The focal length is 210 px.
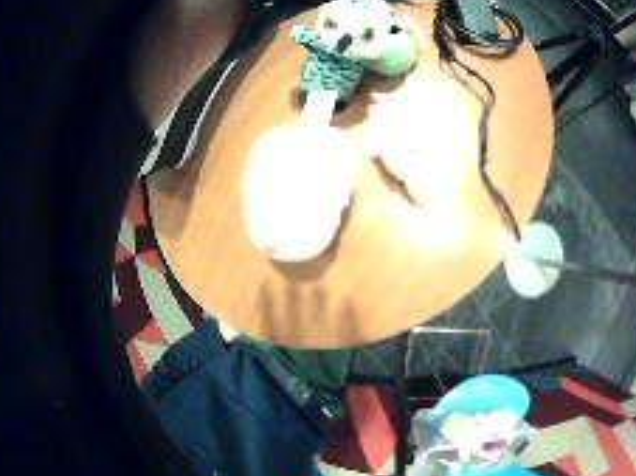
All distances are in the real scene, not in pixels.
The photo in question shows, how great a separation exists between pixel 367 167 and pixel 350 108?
90mm

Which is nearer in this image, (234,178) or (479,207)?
(479,207)

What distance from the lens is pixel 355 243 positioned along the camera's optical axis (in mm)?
264

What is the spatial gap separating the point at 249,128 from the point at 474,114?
0.318 m

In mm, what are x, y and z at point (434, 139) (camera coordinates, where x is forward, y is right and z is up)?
(223, 137, 127)

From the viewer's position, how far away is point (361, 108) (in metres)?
0.253

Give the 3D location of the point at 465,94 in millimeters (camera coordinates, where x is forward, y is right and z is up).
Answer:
(206, 184, 206)

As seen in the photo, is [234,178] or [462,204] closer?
[462,204]

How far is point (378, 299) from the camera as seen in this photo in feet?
0.853

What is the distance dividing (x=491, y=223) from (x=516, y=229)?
36 millimetres

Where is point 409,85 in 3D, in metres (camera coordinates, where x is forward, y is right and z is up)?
(0.228, 0.103, 0.208)

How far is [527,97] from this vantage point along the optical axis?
0.173m

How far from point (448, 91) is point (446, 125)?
0.057m

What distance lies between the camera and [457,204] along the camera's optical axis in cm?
22.2

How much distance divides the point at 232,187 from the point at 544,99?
50.8 cm

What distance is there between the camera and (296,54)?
0.268 meters

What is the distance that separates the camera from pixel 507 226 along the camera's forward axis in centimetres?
20.1

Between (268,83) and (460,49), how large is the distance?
300 mm

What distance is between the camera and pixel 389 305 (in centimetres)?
25.6

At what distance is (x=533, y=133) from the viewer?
177 mm
